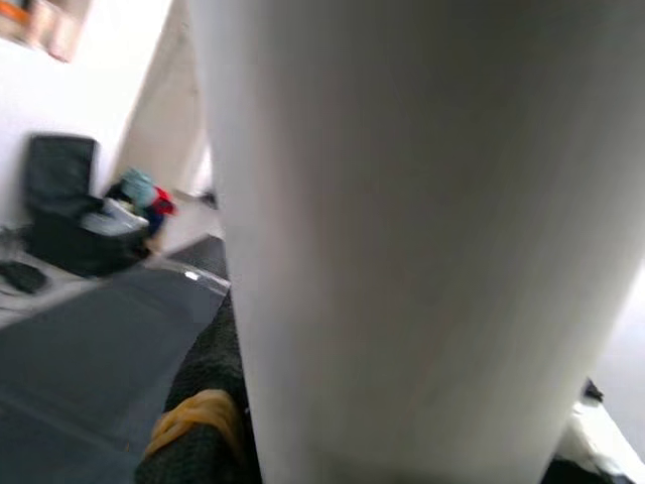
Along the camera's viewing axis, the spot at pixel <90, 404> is 34.8cm out.
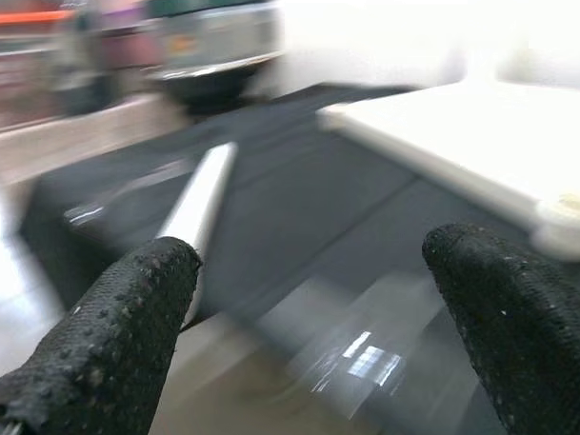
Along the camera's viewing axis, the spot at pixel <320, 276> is 33.6cm out.
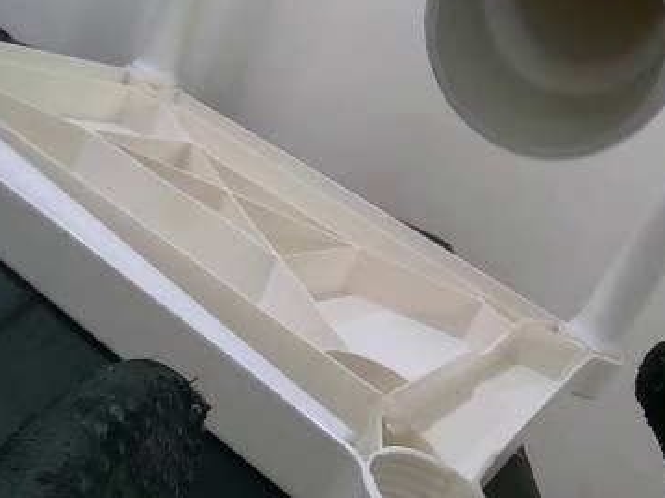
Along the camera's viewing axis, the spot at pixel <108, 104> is 66.2cm out.
